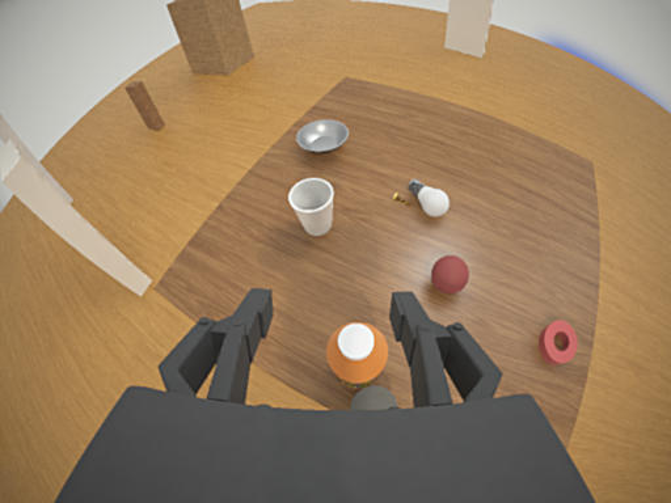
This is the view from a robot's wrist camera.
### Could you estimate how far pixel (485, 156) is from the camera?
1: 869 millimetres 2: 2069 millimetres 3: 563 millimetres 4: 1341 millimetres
3

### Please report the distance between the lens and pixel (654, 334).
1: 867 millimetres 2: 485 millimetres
1

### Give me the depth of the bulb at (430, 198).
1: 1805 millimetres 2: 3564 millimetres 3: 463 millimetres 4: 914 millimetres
3

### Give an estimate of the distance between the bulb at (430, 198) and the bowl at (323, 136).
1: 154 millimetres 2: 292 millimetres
2

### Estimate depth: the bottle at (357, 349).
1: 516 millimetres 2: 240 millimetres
2

